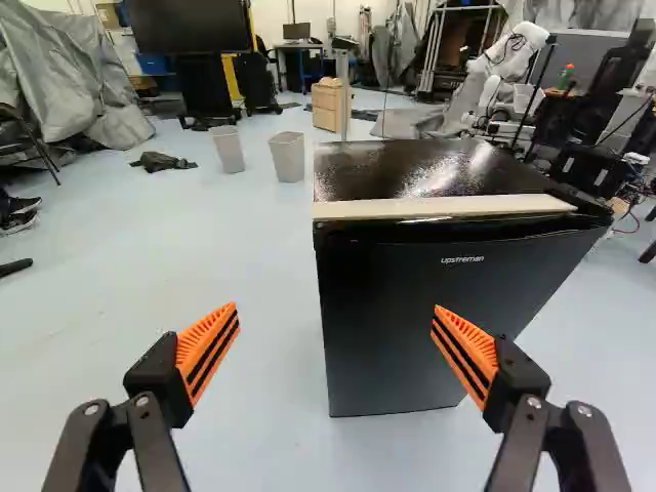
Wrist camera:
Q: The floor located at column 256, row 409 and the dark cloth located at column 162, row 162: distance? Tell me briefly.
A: Somewhere around 274 cm.
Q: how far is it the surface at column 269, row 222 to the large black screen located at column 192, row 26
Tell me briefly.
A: Roughly 295 cm.
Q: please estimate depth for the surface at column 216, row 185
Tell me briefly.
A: 226 cm or so.
